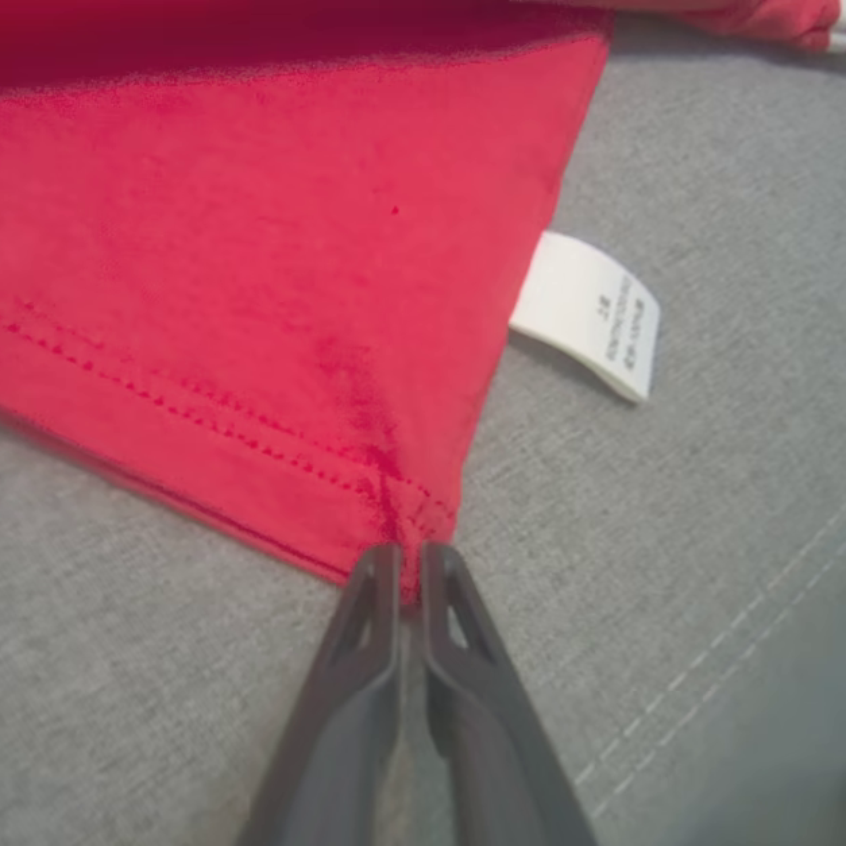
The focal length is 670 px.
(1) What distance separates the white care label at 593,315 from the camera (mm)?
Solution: About 127 mm
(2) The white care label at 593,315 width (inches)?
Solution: About 1.1 in
